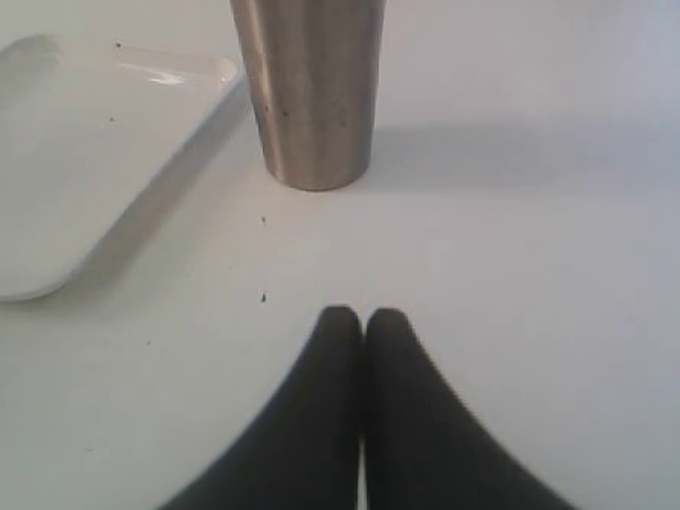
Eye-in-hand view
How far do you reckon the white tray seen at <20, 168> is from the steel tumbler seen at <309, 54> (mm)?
197 millimetres
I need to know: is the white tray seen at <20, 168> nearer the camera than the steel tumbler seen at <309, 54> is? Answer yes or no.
no
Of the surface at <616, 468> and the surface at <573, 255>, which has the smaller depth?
the surface at <616, 468>
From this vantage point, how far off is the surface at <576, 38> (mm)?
556 millimetres
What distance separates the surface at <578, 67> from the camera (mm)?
519 millimetres
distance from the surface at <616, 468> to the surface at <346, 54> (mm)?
208 millimetres
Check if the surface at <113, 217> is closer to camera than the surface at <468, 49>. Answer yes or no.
yes
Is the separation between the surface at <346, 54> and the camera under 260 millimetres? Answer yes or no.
no
